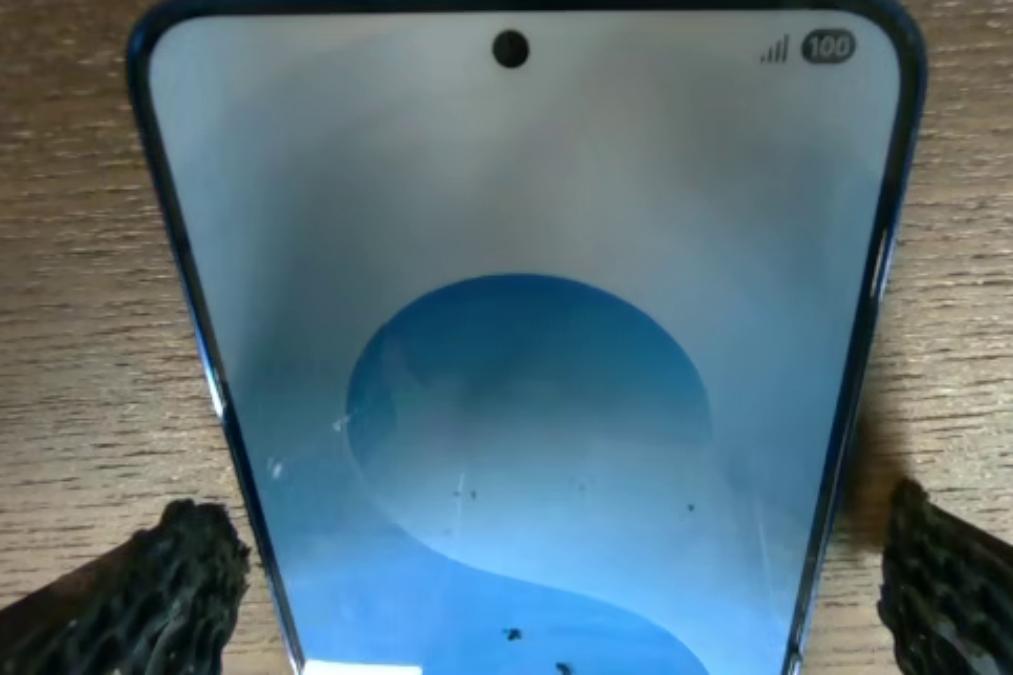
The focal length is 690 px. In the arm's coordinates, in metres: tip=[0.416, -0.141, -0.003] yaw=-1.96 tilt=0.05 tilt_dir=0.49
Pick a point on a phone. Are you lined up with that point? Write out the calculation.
Phone: at (530, 198)
Where the gripper would land: (559, 539)
Error right in the picture ≈ -0.003 m
Error up in the picture ≈ 0.050 m
Picture right, in the arm's axes = (cos(yaw), sin(yaw)) = (cos(-1.96), sin(-1.96)) = (-0.379, -0.925)
Picture up, in the arm's axes = (-sin(yaw), cos(yaw)) = (0.925, -0.379)
Move = error right × picture right + error up × picture up = -0.003 × (-0.379, -0.925) + 0.050 × (0.925, -0.379) = (0.047, -0.016) m
New position = tip + move = (0.416, -0.141) + (0.047, -0.016) = (0.463, -0.157) m
Distance to move = √(0.047² + (-0.016)²) = 0.050 m
Lined up (within 0.02 m)? 0.050 ≥ 0.02, so no
